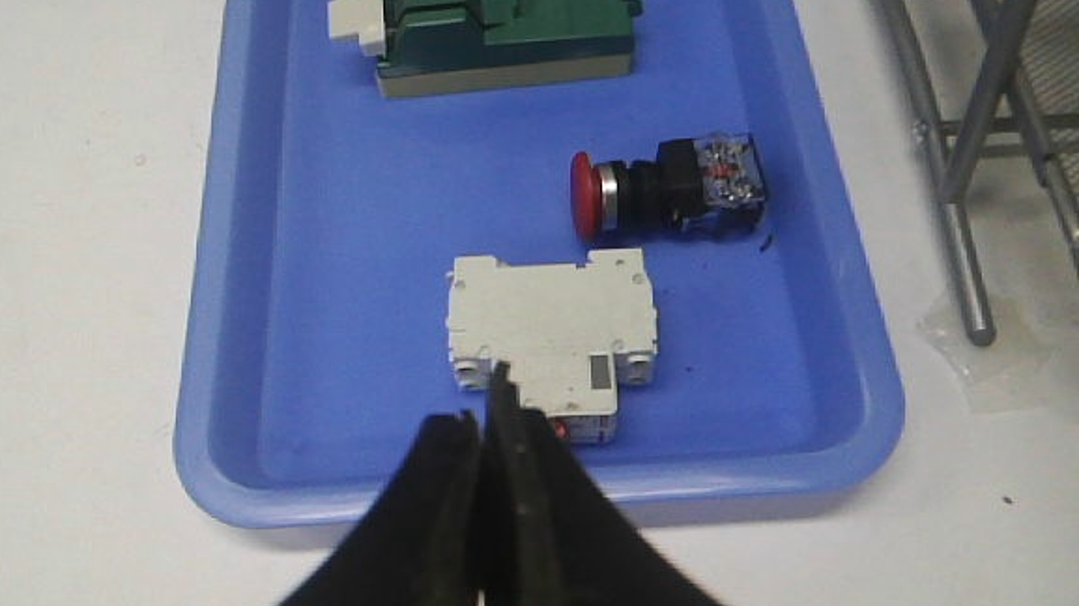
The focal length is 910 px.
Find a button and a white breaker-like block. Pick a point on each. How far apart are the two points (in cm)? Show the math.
Button: pixel (666, 189), depth ≈ 36.8 cm
White breaker-like block: pixel (554, 331), depth ≈ 33.9 cm
Offset across the image ≈ 7.2 cm
Depth offset = 36.8 − 33.9 = 2.9 cm
Total distance = √(offset across the image² + depth offset²) = √(7.2² + 2.9²) = 7.8 cm
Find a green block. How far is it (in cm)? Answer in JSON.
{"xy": [500, 27], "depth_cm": 42.6}
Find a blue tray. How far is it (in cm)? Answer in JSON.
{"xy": [277, 285], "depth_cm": 40.0}
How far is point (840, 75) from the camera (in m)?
0.434
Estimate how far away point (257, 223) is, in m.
0.404
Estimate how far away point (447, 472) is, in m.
0.101
